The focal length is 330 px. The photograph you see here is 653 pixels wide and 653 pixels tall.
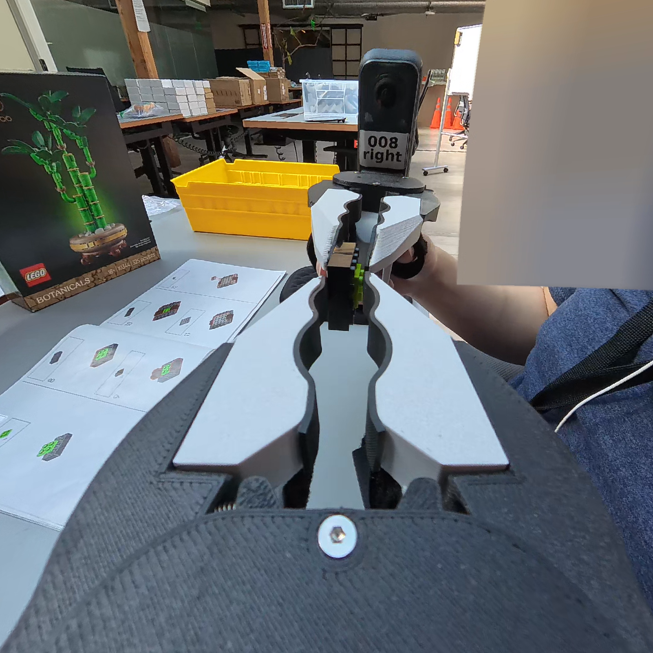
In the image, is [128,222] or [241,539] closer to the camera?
[241,539]

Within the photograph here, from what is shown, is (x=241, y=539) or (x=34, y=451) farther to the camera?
(x=34, y=451)

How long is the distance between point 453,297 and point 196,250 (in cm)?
47.1

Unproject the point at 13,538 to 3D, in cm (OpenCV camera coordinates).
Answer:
(-21.2, 14.2, 24.8)

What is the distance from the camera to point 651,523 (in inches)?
5.82

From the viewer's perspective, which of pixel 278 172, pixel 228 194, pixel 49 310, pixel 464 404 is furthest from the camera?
pixel 278 172

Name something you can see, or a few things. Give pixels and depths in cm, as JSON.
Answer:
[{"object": "set box", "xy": [54, 187], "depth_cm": 42.3}]

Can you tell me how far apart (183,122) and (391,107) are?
346.5 centimetres

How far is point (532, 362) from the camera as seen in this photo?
27.4 centimetres

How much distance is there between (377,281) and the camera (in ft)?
0.404

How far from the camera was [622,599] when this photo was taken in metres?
0.047

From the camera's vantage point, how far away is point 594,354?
0.202 meters

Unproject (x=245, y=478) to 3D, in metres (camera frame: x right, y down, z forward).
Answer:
(-0.015, 0.029, 0.066)

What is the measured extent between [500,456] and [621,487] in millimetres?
165

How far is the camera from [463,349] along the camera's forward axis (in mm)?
91

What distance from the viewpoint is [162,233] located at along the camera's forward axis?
0.677 m

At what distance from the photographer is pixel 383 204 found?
20.7 centimetres

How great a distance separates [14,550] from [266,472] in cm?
28.4
